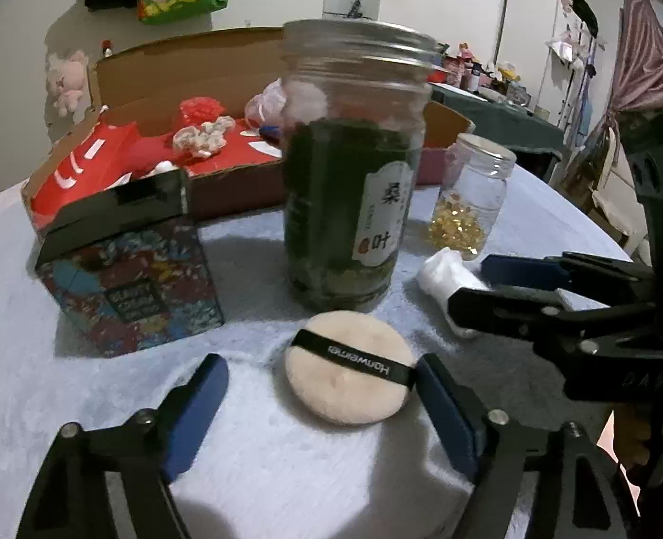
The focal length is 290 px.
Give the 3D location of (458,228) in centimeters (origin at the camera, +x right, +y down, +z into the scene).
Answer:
(8.2, -2.7, 17.6)

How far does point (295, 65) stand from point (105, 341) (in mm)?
136

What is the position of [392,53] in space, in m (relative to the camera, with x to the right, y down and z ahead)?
(0.019, -0.064, 0.069)

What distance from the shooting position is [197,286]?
0.11m

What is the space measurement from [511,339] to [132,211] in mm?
191

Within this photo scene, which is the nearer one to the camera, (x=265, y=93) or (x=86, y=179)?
(x=86, y=179)

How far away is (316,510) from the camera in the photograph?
0.254 feet

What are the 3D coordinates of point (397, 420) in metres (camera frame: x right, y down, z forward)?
(0.027, 0.061, 0.106)

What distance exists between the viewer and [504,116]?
0.89 metres

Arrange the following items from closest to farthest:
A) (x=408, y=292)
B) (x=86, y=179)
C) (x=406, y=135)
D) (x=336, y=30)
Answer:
(x=336, y=30)
(x=406, y=135)
(x=408, y=292)
(x=86, y=179)

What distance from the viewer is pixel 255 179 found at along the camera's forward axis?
0.567 feet

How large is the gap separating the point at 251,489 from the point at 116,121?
0.43 m

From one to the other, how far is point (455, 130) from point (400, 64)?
0.665 feet

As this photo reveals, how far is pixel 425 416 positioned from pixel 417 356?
0.100ft

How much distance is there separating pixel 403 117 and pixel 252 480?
13.6 centimetres

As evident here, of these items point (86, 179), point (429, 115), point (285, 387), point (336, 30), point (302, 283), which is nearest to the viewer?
point (336, 30)

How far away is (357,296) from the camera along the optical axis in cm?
13.4

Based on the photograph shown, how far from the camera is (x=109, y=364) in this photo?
0.342 feet

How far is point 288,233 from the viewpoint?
0.429 feet

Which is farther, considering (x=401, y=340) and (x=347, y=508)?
(x=401, y=340)

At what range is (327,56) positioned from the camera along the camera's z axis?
7.1 cm

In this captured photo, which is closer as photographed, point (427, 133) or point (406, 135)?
point (406, 135)

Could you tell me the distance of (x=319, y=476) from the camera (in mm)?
87
